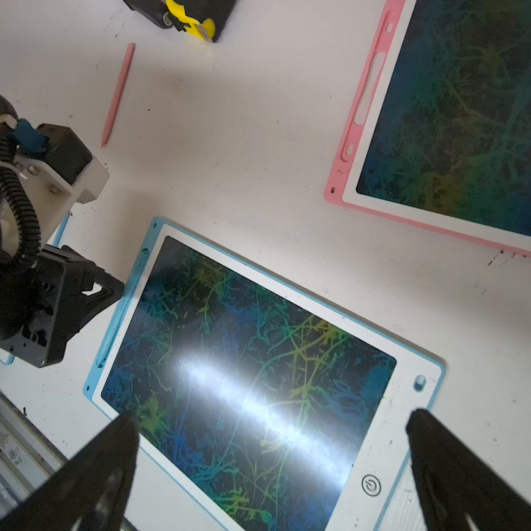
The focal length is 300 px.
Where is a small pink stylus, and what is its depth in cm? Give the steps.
Pixel: (131, 48)
Edges: (102, 146), (132, 43)
Span in pixels = √((132 - 102)² + (146 - 43)²) = 107 px
Real span ≈ 11.9 cm
Distance = focal length · real span / span in pixels = 300 · 11.9 / 107 = 33.4 cm
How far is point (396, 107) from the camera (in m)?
0.235
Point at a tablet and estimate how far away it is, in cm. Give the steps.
Pixel: (272, 395)
Edges: (109, 328), (397, 478)
Span in pixels = √((397 - 109)² + (478 - 328)²) = 325 px
Real span ≈ 28.1 cm
Distance = focal length · real span / span in pixels = 300 · 28.1 / 325 = 25.9 cm
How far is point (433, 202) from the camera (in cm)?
21.7
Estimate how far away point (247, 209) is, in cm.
27.1
